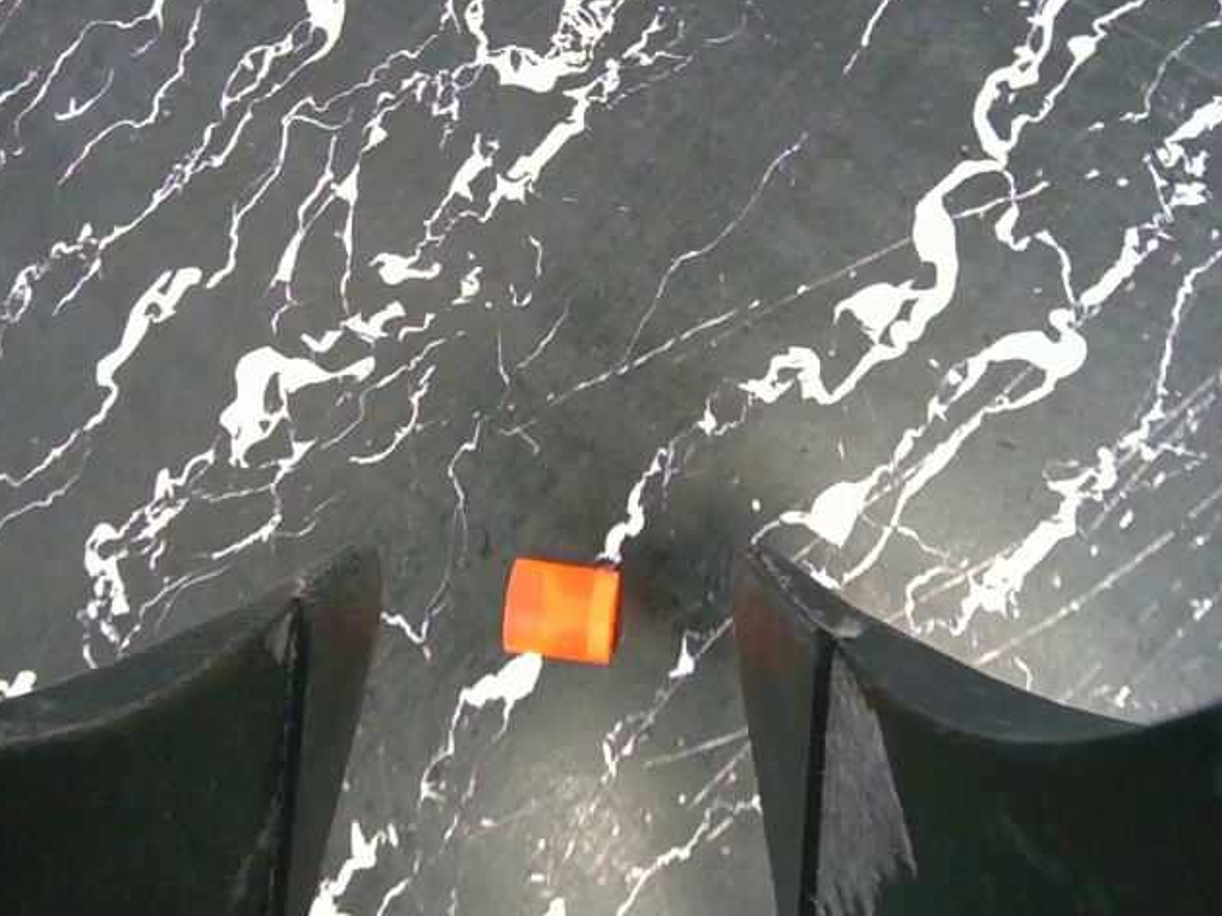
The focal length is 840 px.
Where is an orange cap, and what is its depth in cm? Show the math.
Location: (563, 609)
Opposite edges: (502, 605), (622, 616)
Apparent span = √((622 − 502)² + (616 − 605)²) = 121 px
Physical span ≈ 3.4 cm
Distance from the camera = focal length × physical span ÷ apparent span = 840 × 3.4 ÷ 121 = 23.6 cm
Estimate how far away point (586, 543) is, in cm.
25.5
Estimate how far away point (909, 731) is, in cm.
6.7
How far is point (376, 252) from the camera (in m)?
0.277
